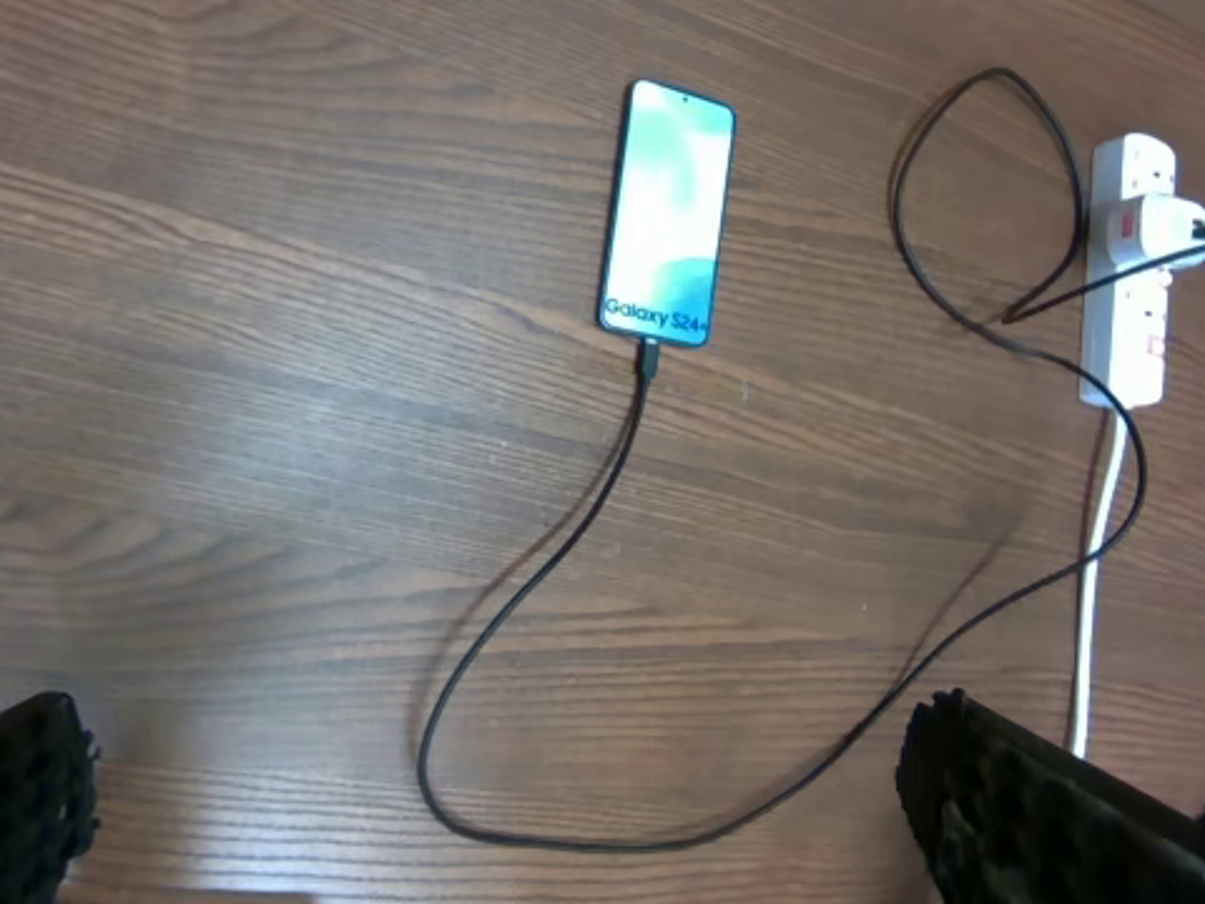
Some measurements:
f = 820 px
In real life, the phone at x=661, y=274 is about 15.5 cm long.
